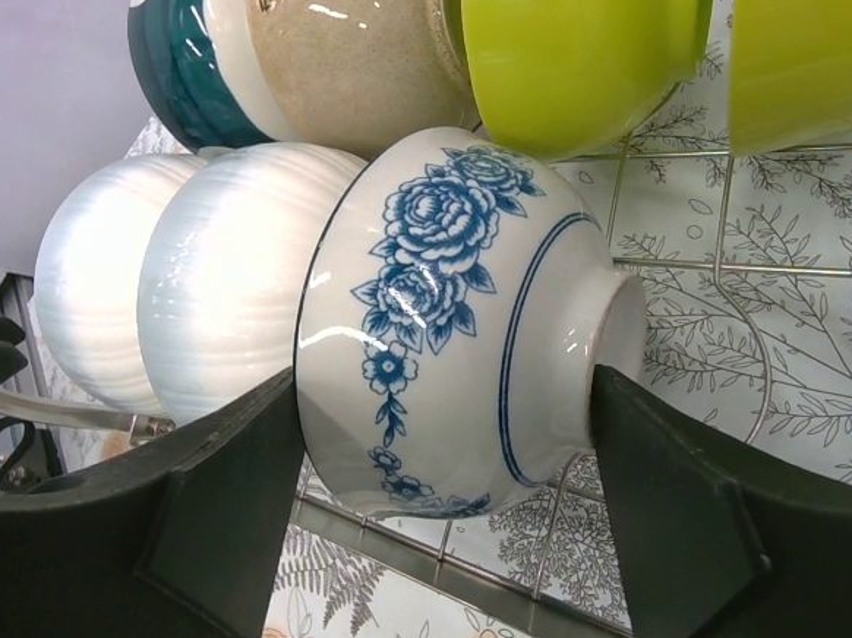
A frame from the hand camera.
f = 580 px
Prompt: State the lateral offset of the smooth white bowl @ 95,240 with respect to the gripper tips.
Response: left 12.9 cm

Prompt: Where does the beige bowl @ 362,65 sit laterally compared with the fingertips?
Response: left 3.1 cm

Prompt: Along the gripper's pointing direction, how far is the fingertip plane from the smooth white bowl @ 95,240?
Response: 6.9 cm

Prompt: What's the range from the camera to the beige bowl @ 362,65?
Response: 19.8 cm

